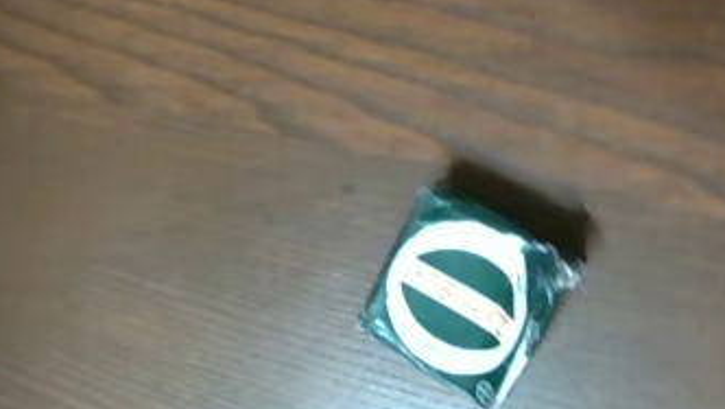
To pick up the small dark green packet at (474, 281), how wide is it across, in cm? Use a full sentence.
From the image, the width of the small dark green packet at (474, 281) is estimated at 6.1 centimetres.
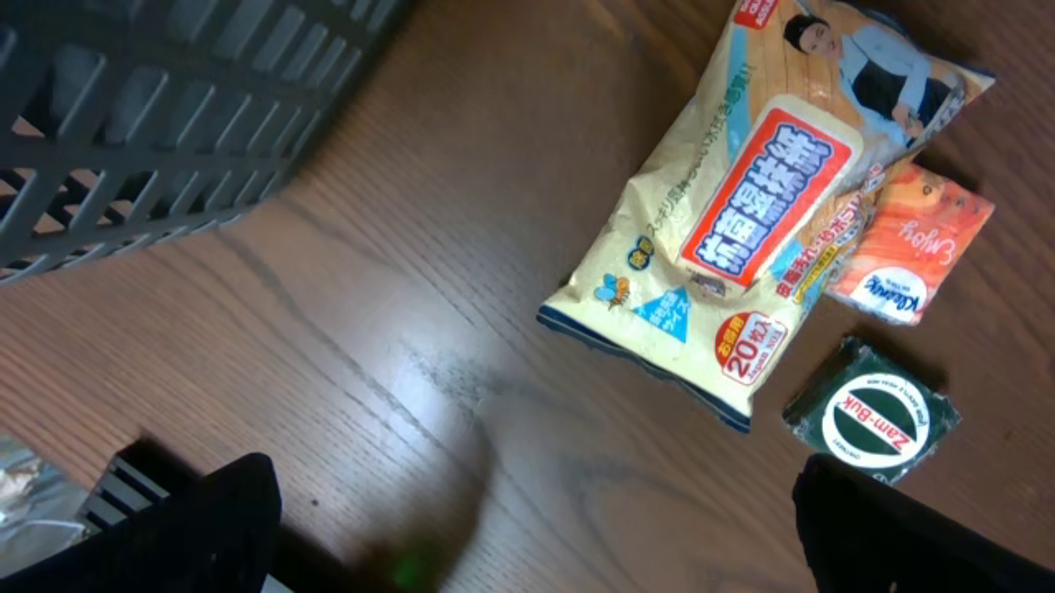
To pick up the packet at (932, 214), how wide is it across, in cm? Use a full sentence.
From the image, the width of the packet at (932, 214) is estimated at 4.7 centimetres.
